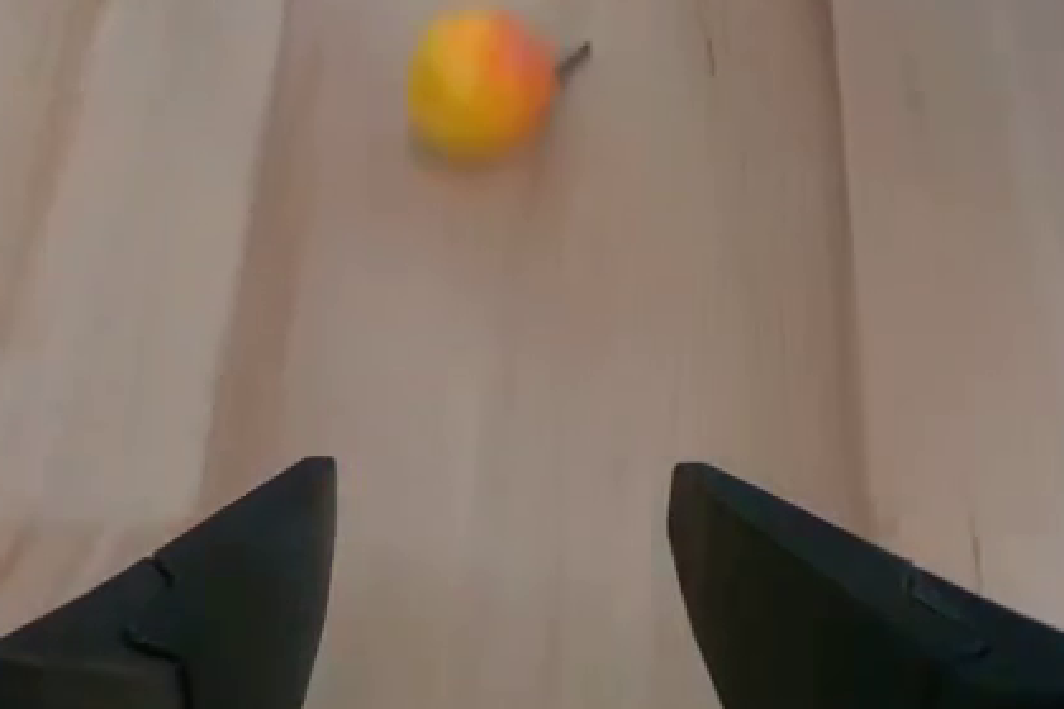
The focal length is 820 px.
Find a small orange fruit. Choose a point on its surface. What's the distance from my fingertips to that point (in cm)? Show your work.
Where the fingertips would meet: pixel (520, 488), depth ≈ 10.9 cm
Small orange fruit: pixel (485, 82), depth ≈ 17.4 cm
Ahead = object depth - fingertip depth = 17.4 - 10.9 = 6.5 cm
Right of the fingertips ≈ -0.1 cm
Down from the fingertips ≈ -7.5 cm
Distance = √(ahead² + right² + down²) = √(6.5² + (-0.1)² + (-7.5)²) = 9.9 cm
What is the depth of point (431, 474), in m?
0.168
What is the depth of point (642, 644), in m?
0.158
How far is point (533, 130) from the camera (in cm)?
18.9
